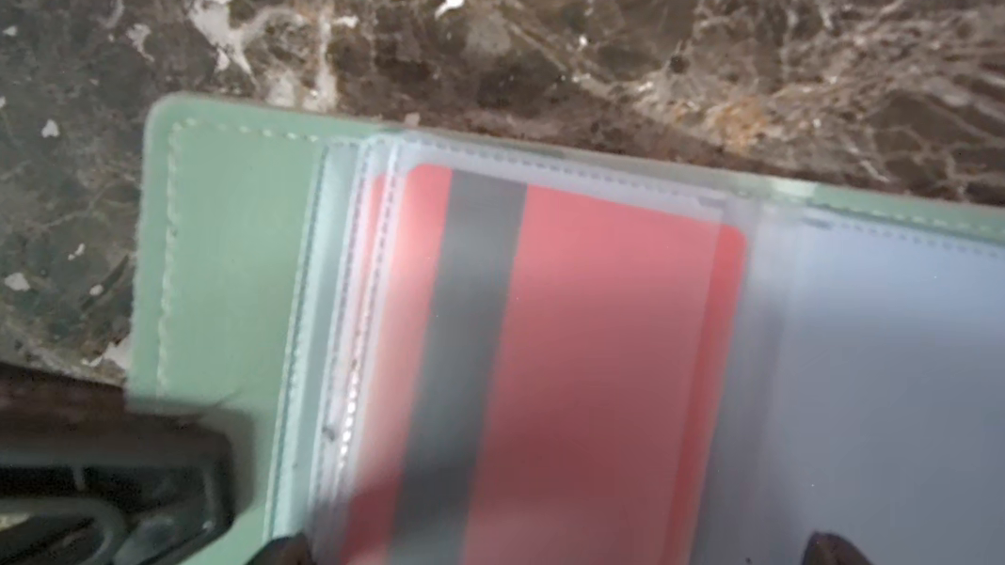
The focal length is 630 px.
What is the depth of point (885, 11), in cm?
10.5
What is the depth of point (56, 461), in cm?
7.8
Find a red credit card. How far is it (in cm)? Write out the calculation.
Pixel: (555, 304)
Edge pixels: (355, 454), (696, 519)
Apparent size = √((696 − 355)² + (519 − 454)²) = 347 px
Real size ≈ 5.8 cm
Distance from the camera = focal length × real size ÷ apparent size = 630 × 5.8 ÷ 347 = 10.5 cm
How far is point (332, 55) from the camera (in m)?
0.128
